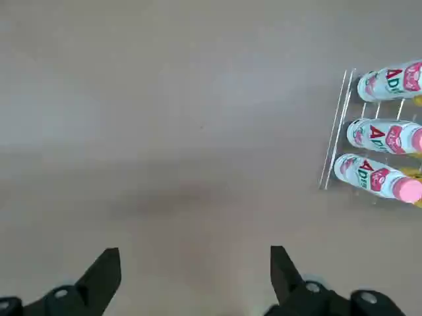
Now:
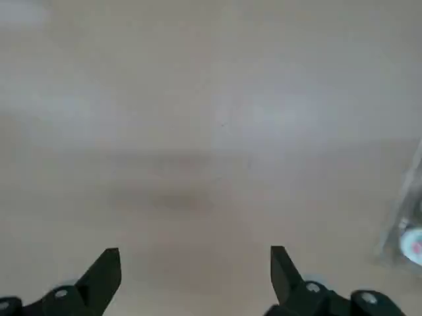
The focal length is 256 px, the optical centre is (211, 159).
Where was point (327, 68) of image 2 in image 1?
[249, 28]
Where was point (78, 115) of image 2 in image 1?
[47, 105]
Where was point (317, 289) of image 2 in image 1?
on the gripper
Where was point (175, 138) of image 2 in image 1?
[133, 111]
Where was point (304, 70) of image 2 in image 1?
[230, 33]
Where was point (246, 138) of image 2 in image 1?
[192, 100]
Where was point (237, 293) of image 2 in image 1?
[209, 232]
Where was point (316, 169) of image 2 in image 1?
[255, 117]
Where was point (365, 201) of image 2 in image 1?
[300, 136]
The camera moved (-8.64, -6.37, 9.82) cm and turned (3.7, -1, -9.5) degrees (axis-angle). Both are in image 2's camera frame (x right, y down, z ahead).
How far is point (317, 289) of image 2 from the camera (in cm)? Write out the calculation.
In image 1: it moves with the camera, so can't triangulate
Depth by eye: about 9.3 cm
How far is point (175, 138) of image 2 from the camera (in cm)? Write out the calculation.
In image 1: (133, 111)
Lens distortion: small
Without the rotation = (133, 111) rotated by (-3.7, 1, 9.5) degrees = (146, 116)
Disparity in x = 146 - 175 = -29 px
Pixels from centre = 146 - 211 = -65 px
Depth = (focal length * move right - pixels from centre * move ahead) / disparity = (256 * (-8.64) - (-65) * 9.82) / (-29) = (-2211.84 - (-638.3)) / (-29) = -1573.54 / (-29) = 54.3 cm
